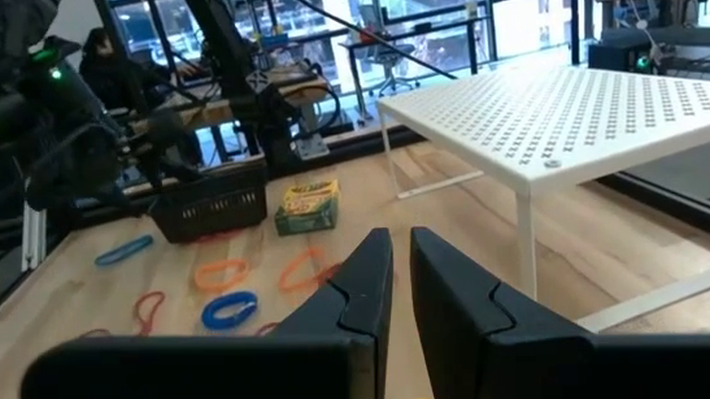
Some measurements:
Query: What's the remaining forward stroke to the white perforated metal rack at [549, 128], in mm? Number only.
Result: 206
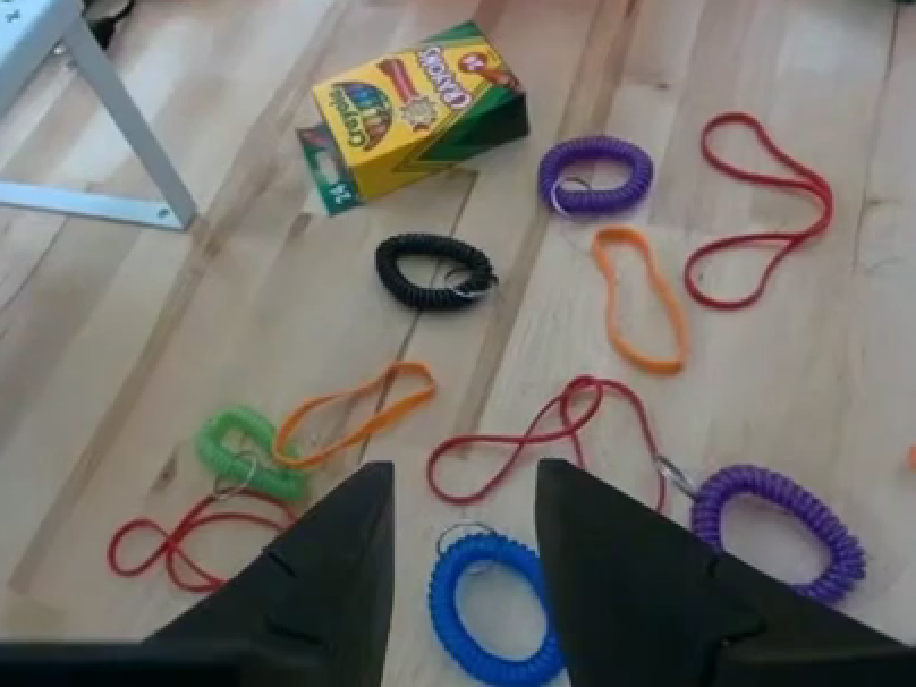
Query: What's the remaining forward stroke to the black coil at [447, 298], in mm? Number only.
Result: 230
